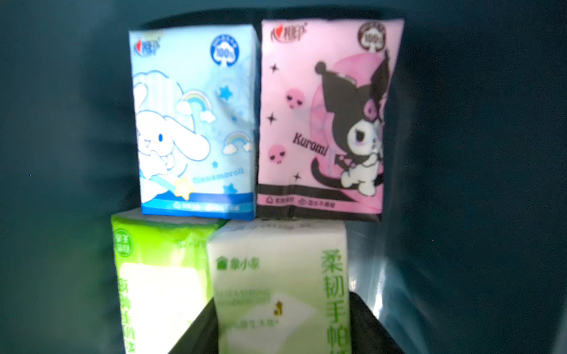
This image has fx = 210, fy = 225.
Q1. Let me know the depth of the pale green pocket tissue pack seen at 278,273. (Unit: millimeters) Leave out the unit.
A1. 70

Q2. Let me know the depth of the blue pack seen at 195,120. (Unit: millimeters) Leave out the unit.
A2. 85

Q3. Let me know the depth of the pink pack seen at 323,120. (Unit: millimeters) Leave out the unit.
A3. 81

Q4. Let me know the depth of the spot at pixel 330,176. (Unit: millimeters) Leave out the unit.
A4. 83

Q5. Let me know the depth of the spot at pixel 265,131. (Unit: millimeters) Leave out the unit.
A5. 84

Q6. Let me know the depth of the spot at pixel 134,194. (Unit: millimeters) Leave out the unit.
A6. 103

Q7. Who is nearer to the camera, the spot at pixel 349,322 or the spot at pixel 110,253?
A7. spot at pixel 349,322

